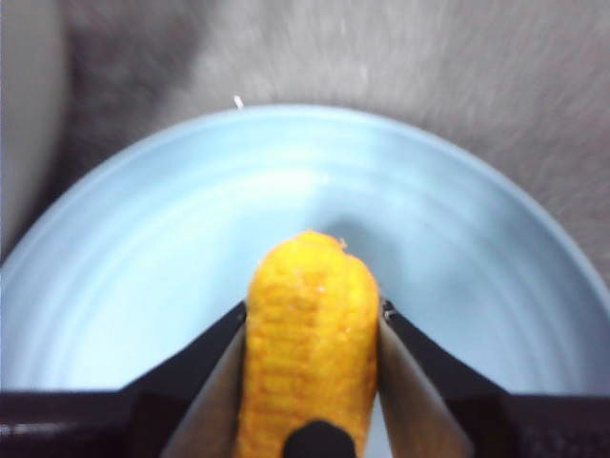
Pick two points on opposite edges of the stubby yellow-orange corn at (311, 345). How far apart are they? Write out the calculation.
True size ≈ 4.9 cm
Edge pixels: (305, 423), (320, 234)
Size in the image = √((320 − 305)² + (423 − 234)²) = 190 px
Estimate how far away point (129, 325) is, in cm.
15.2
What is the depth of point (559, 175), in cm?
15.2
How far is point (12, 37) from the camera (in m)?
0.127
